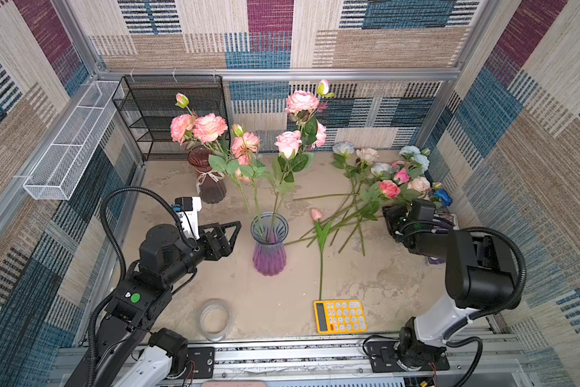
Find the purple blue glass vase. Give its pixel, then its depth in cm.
(271, 229), 80.1 cm
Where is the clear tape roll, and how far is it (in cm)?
(215, 317), 81.7 cm
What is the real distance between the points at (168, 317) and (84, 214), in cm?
40.7
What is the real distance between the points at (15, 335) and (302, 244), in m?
0.769
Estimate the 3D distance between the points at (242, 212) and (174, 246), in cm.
55.2
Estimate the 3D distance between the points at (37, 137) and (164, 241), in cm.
50.3
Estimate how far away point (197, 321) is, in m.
0.775
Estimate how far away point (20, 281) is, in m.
0.656
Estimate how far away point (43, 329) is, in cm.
71.4
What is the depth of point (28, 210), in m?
0.682
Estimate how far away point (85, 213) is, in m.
0.888
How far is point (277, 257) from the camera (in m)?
0.937
